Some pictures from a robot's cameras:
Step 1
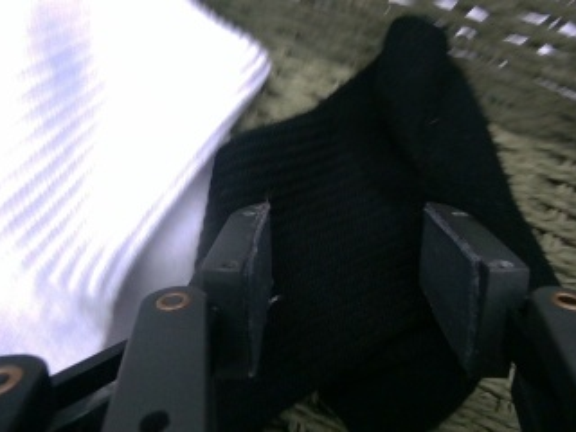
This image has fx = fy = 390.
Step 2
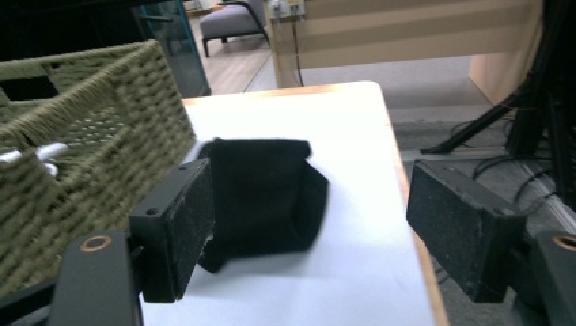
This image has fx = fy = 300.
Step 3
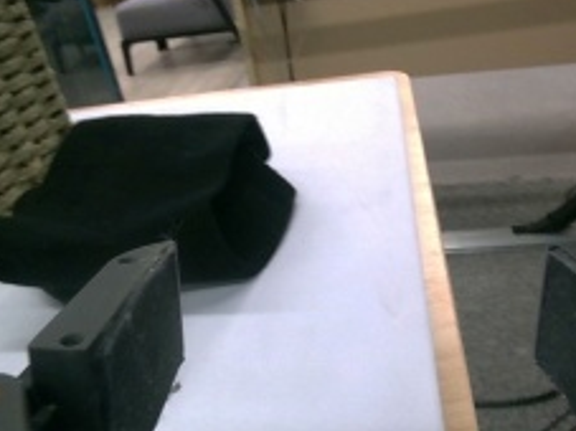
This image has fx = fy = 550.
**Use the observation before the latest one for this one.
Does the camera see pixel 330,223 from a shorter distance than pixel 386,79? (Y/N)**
Y.

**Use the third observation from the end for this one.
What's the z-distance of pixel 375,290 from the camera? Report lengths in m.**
0.10 m, roughly.

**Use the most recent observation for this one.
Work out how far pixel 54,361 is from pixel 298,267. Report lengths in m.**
It comes to 0.17 m.

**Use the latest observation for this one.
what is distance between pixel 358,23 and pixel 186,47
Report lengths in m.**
Straight line: 2.61 m.

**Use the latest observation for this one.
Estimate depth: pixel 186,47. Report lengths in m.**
It's 3.87 m away.

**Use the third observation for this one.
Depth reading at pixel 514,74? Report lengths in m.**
2.39 m or so.

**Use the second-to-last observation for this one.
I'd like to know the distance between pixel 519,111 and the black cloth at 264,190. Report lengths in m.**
That's roughly 1.33 m.

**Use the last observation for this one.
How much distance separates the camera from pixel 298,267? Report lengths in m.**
Pixel 298,267 sits about 0.23 m away.

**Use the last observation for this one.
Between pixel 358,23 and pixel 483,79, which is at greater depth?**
My answer is pixel 483,79.

